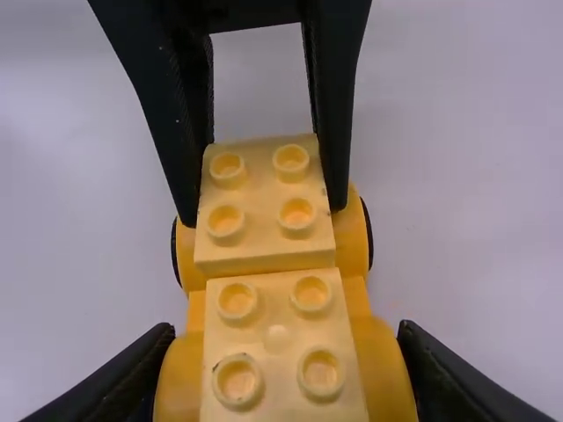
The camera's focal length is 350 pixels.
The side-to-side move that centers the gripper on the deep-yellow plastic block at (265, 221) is 0.005 meters to the left.
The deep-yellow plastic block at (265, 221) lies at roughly 0.080 meters from the camera.
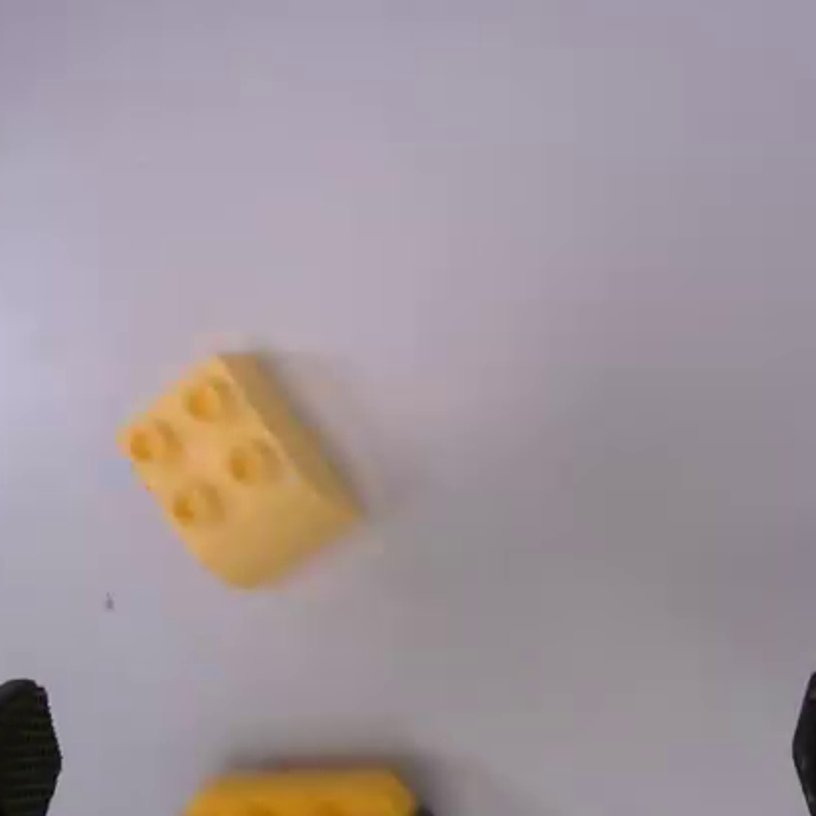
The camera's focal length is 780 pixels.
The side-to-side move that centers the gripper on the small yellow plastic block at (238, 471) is 0.038 meters to the left.
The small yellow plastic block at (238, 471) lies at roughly 0.159 meters from the camera.
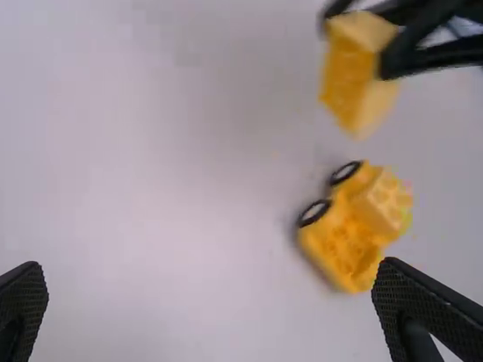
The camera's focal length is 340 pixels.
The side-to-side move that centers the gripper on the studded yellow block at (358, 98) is 0.063 meters to the right.
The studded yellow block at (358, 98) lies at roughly 0.146 meters from the camera.
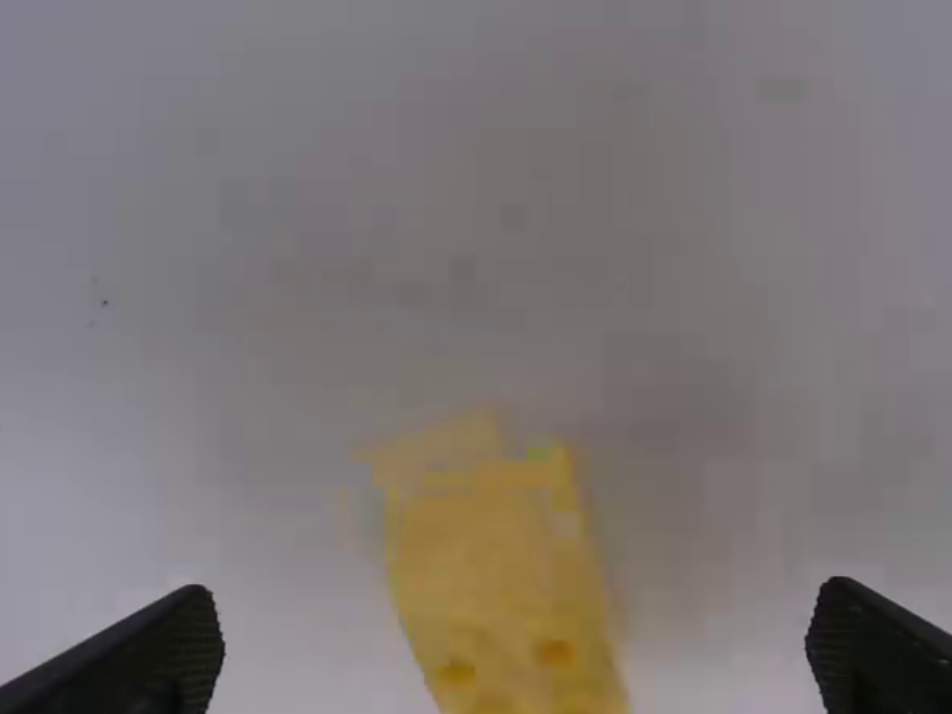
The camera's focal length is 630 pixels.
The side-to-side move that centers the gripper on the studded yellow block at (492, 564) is 0.004 meters to the left.
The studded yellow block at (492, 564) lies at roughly 0.108 meters from the camera.
